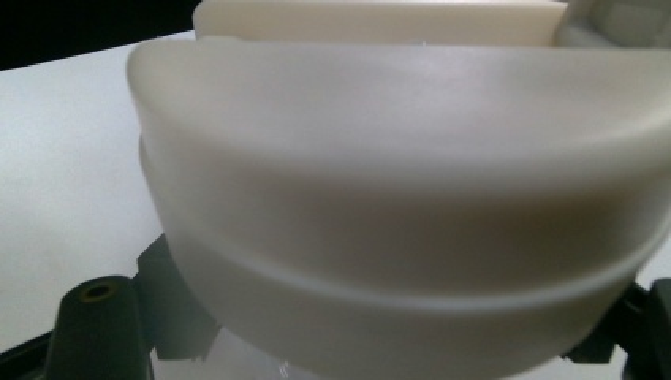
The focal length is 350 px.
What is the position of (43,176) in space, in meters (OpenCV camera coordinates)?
(-0.174, -0.008, 0.204)

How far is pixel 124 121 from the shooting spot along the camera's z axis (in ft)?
0.84

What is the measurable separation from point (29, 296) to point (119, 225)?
0.149 ft

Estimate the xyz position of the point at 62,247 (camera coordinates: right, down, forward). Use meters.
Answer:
(-0.131, 0.028, 0.164)

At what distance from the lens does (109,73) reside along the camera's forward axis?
32.7 centimetres

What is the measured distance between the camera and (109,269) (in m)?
0.15

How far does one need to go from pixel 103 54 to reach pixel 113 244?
301 mm

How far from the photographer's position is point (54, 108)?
26.8cm

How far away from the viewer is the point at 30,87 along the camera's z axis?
11.66 inches

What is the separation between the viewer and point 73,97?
285 millimetres

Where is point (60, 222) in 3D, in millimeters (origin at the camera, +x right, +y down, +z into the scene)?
(-141, 17, 176)

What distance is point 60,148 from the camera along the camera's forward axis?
0.745 feet

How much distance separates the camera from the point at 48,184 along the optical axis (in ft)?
0.65

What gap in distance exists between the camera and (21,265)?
15.5cm
